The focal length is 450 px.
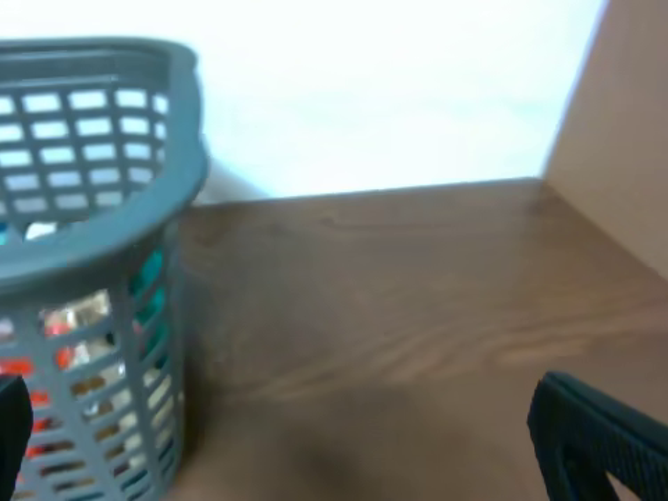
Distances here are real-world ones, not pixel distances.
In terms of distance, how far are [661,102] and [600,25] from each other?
152 mm

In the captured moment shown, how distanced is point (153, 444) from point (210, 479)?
0.105 meters

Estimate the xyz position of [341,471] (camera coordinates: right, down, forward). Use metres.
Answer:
(0.005, 0.178, 0.365)

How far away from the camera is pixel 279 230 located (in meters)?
0.627

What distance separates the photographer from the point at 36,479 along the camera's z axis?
0.225 metres

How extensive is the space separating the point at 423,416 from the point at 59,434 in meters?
0.302

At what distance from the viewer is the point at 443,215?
0.686 meters

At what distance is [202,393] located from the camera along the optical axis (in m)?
0.411

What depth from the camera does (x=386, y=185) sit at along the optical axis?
73.6 centimetres

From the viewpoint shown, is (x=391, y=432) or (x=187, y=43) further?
(x=187, y=43)

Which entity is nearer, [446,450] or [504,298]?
[446,450]

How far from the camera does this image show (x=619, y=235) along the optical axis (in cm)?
65.8

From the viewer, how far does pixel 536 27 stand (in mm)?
637

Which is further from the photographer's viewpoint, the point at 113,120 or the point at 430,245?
the point at 430,245

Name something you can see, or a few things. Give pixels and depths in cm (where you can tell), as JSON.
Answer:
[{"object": "basket", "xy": [153, 376]}, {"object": "tan board", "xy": [665, 153], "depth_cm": 58.4}]

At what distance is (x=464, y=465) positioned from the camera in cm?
37.9

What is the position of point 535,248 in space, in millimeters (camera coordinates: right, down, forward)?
(265, -3, 631)

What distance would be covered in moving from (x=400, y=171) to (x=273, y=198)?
20.4 cm
